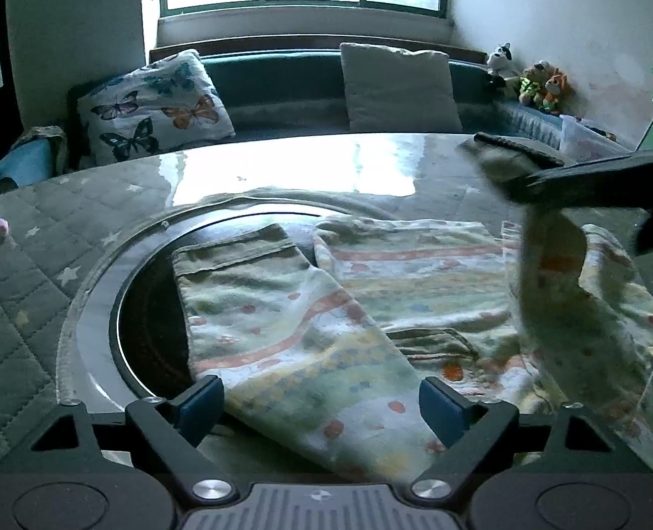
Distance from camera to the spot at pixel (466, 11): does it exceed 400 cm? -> No.
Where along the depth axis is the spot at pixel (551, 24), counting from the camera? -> Roughly 151 cm.
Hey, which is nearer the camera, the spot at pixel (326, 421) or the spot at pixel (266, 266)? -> The spot at pixel (326, 421).
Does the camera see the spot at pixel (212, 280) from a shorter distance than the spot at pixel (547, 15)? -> Yes.
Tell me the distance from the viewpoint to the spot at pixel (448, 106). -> Roughly 179 cm.
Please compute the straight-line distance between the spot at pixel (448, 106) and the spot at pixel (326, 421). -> Roughly 197 cm.
